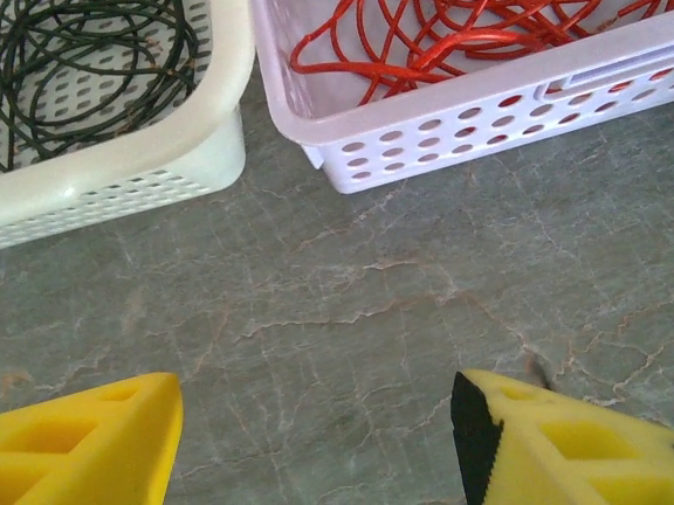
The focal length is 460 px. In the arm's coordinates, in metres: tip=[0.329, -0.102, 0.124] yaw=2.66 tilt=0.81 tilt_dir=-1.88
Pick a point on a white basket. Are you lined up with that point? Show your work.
White basket: at (89, 184)
Spot straight below the gripper: (360, 392)
Offset right in the image ≈ -0.070 m
Offset up in the image ≈ 0.060 m
Image right, in the arm's axes = (cos(yaw), sin(yaw)) = (cos(2.66), sin(2.66)) = (-0.886, 0.463)
Image up, in the arm's axes = (-sin(yaw), cos(yaw)) = (-0.463, -0.886)
Move = offset right · image right + offset up · image up = -0.070 · (-0.886, 0.463) + 0.060 · (-0.463, -0.886) = (0.034, -0.086) m
Goal = tip + move = (0.329, -0.102) + (0.034, -0.086) = (0.363, -0.188) m
Distance to move = √(0.034² + (-0.086)²) = 0.092 m
Lined up (within 0.02 m)? 0.092 ≥ 0.02, so no
